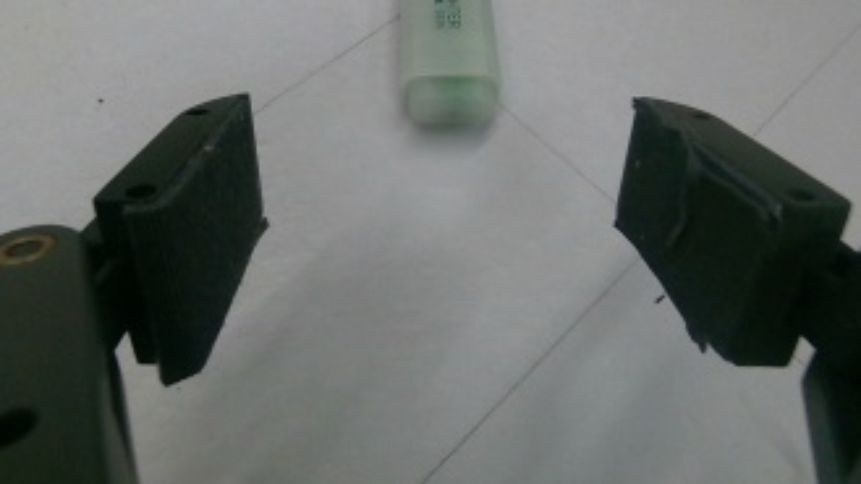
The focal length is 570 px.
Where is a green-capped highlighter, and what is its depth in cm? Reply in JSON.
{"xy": [446, 40], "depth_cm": 14.6}
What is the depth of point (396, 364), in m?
0.122
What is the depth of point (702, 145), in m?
0.086
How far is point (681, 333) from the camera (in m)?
0.126
